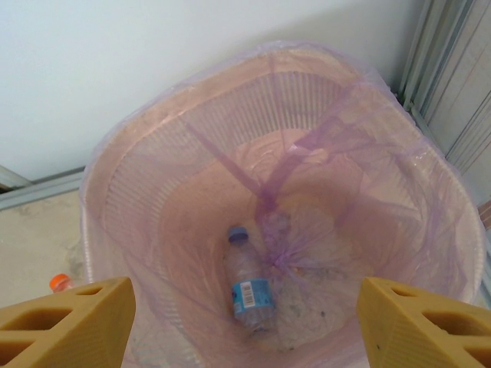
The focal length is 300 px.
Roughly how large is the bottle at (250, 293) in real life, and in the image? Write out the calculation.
Actual span ≈ 15.8 cm
Opposite edges: (238, 226), (257, 331)
Span in the image = √((257 - 238)² + (331 - 226)²) = 107 px
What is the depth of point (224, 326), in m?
0.351
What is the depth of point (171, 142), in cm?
29.5
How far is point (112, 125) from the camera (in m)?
0.641
